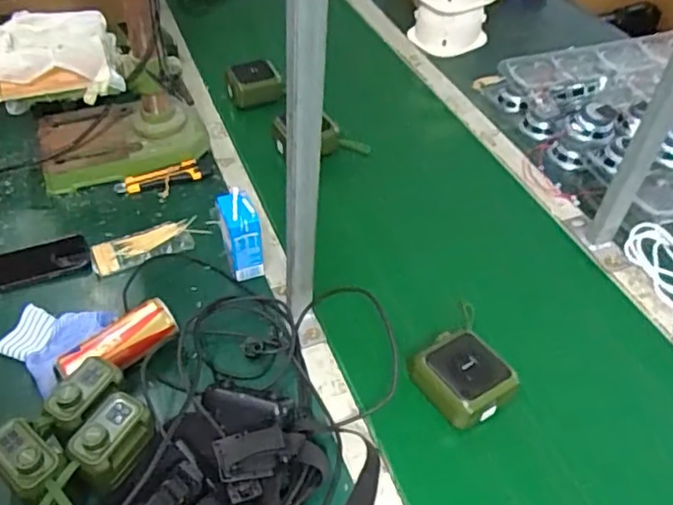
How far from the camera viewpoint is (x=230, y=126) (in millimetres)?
1147

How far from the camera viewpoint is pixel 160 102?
1003 mm

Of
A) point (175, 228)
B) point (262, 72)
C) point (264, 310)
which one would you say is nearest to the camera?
point (264, 310)

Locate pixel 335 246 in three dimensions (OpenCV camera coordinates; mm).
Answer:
(-6, -10, 1194)

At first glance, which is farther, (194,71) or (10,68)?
(194,71)

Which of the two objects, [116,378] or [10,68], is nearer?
[116,378]

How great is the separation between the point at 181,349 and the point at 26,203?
43.7 centimetres

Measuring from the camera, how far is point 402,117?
1.331 metres

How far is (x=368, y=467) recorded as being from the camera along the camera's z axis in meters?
0.657

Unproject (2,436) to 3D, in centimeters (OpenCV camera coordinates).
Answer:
(-33.7, 18.6, 56.9)

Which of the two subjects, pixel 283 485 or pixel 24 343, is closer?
pixel 283 485

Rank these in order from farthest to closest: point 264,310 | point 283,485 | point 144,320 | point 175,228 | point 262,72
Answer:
1. point 262,72
2. point 175,228
3. point 264,310
4. point 144,320
5. point 283,485

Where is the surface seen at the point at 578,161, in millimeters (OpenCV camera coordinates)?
(373, -140, 1038)

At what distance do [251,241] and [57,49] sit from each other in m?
0.439

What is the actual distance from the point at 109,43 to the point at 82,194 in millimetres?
252

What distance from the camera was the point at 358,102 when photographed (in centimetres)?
131.8

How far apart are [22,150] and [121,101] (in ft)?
0.701

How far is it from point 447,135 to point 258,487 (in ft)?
3.013

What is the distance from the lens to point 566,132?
1.051 meters

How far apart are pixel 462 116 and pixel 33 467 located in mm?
893

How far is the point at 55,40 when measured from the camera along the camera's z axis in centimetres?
94.0

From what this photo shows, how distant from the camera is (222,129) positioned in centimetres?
113.4

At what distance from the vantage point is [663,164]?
976mm
